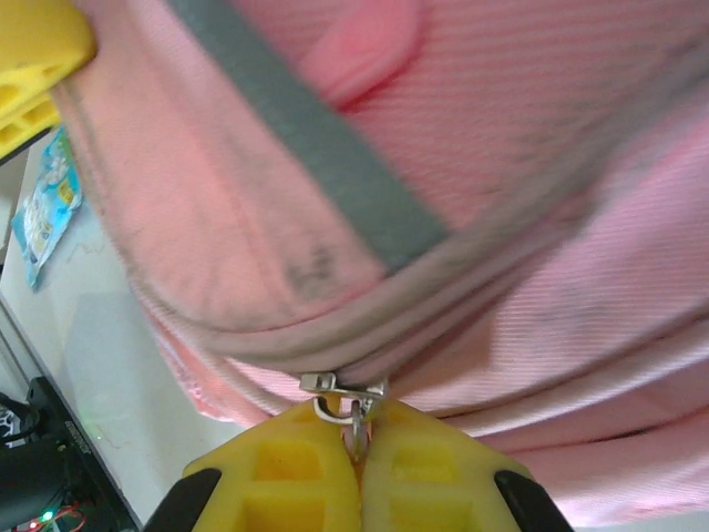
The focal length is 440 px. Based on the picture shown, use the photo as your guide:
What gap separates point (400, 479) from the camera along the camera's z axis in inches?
2.46

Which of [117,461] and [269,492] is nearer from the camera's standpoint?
[269,492]

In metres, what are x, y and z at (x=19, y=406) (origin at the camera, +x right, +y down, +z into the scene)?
(-0.329, 0.138, 0.426)

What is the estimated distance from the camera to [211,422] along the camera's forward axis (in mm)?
288

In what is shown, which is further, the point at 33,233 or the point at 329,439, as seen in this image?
the point at 33,233

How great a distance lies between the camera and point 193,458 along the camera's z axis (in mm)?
298

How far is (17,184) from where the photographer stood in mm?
498

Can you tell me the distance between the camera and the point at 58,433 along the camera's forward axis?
1.310 feet

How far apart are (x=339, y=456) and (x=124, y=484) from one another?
0.37 metres

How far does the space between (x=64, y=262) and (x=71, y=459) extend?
181 mm

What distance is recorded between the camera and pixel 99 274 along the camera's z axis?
14.94 inches

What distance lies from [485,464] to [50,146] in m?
0.49

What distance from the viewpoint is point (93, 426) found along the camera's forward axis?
38.1 cm

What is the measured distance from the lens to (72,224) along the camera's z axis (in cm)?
41.1

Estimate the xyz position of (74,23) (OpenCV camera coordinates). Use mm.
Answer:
(-77, -67, 119)

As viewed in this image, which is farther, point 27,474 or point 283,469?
point 27,474

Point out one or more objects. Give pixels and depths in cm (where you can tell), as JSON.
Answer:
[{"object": "bag", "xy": [521, 165]}, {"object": "blue printed packet", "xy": [44, 212], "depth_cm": 41.0}]
